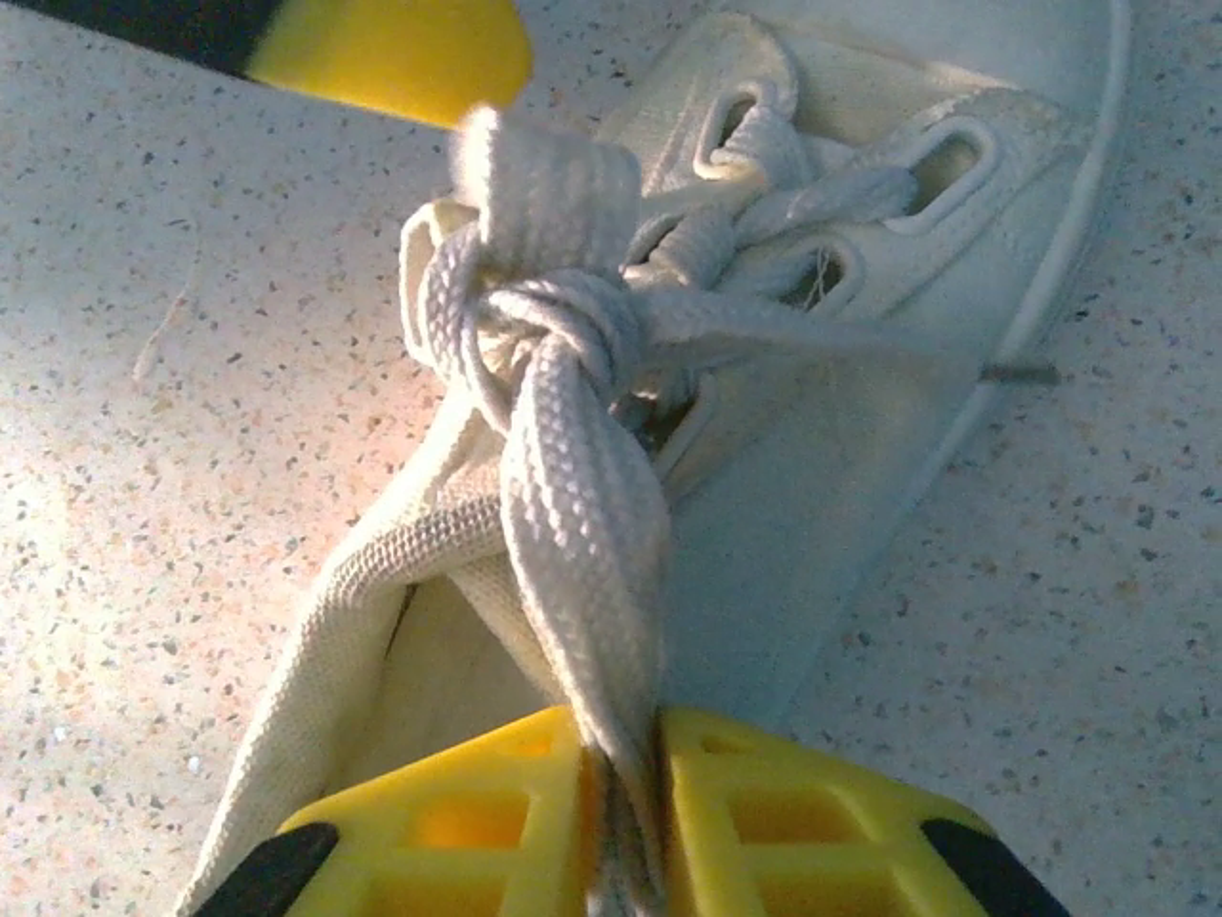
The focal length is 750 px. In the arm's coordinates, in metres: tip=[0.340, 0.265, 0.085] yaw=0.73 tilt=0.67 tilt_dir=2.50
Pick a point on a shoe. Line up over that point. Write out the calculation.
Shoe: pixel (718, 325)
Where the gripper would land: (624, 744)
Error right in the picture: about 0.014 m
Error up in the picture: about 0.050 m
Picture right, in the arm's axes = (cos(yaw), sin(yaw)) = (cos(0.73), sin(0.73)) = (0.745, 0.667)
Picture up, in the arm's axes = (-sin(yaw), cos(yaw)) = (-0.667, 0.745)
Move = error right * picture right + error up * picture up = 0.014 * (0.745, 0.667) + 0.050 * (-0.667, 0.745) = (-0.023, 0.047) m
Goal = tip + move = (0.340, 0.265) + (-0.023, 0.047) = (0.317, 0.312) m
Length of the move = sqrt((-0.023)^2 + 0.047^2) = 0.052 m
Lined up before the move (within 0.02 m)? 0.052 >= 0.02, so no
